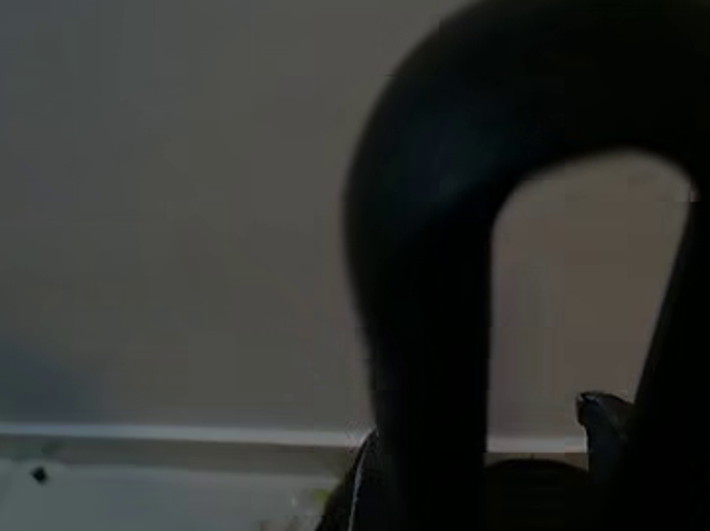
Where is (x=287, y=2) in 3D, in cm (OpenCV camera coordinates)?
(-3.4, -13.5, 41.5)

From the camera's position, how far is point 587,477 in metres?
0.080

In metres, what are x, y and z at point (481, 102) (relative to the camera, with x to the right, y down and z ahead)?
(0.007, -0.009, 0.045)

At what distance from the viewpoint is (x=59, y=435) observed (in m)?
0.942

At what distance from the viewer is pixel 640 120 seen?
0.131 feet

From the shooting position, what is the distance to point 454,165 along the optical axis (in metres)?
0.049

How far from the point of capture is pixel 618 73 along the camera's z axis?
4.0 centimetres

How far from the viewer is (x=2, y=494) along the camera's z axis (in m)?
1.013

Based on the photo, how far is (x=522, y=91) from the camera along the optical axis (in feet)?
0.225

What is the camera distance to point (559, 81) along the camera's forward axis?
67 millimetres

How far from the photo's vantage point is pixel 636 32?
80 mm
